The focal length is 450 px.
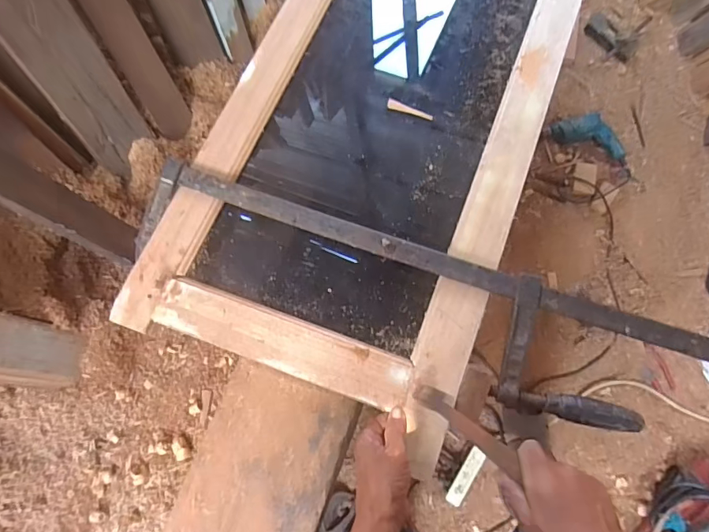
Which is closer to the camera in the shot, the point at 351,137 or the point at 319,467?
the point at 319,467

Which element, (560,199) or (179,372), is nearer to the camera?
(179,372)

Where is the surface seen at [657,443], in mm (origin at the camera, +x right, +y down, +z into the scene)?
(760, 445, 1106)

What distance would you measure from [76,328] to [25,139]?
1.227ft

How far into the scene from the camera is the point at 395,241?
61.5 centimetres

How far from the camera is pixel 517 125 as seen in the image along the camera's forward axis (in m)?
0.667

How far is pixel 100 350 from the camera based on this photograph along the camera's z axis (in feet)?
3.035

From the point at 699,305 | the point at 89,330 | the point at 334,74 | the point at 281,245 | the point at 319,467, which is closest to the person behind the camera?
the point at 319,467

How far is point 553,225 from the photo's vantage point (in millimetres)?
1289

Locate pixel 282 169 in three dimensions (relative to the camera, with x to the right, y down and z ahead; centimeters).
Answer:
(-10.9, -14.9, 70.6)

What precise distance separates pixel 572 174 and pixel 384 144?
0.864m

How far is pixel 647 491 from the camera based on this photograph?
1.074 m

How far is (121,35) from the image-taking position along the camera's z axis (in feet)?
2.960

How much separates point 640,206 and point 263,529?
4.207ft

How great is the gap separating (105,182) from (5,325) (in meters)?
0.333

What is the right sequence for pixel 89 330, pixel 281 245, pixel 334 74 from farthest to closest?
pixel 89 330
pixel 334 74
pixel 281 245

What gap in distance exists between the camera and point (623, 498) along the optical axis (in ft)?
3.567

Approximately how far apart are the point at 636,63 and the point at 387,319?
1.362m

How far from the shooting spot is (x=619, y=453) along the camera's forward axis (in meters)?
1.101

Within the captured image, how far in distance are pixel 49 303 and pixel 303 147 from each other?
571 mm

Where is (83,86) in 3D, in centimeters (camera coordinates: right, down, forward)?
(-49.7, -33.1, 85.9)

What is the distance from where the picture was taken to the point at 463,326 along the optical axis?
1.917ft

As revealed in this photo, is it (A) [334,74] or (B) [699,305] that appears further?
(B) [699,305]
